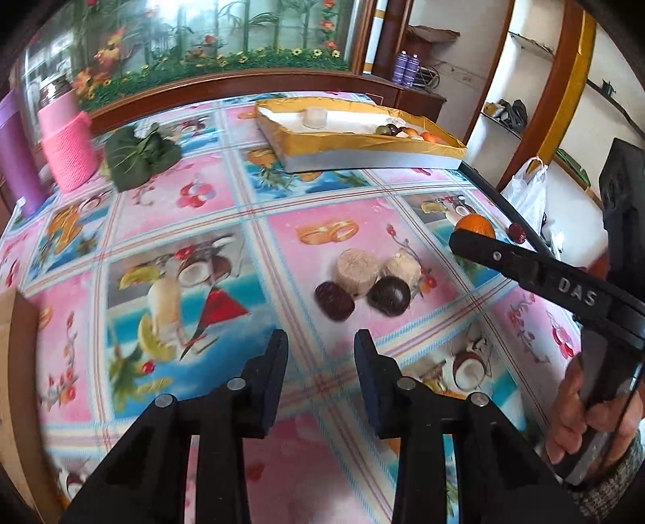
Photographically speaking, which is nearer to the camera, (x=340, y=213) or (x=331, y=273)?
(x=331, y=273)

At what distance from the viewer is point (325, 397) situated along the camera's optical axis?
0.126 meters

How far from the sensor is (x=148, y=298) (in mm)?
144

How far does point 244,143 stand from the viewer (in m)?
0.291

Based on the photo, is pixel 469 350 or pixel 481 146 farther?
pixel 481 146

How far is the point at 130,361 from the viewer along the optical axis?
0.115 meters

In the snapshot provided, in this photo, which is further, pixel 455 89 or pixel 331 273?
pixel 455 89

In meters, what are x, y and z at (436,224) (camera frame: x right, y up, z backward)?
(0.120, 0.048, -0.235)

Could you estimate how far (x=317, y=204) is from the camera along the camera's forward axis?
0.223m

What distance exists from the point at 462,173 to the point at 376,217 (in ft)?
0.803

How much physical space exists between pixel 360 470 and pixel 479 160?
1494 mm

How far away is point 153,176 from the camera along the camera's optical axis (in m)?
0.229

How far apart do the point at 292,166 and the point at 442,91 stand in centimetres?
161.9

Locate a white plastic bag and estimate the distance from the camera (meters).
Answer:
(525, 190), 0.685 meters

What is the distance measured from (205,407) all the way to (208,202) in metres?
0.193

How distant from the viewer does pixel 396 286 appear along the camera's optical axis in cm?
15.3

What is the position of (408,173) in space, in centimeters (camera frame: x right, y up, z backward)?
(11.6, 12.9, -29.5)

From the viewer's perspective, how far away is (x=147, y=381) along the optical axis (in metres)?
0.112
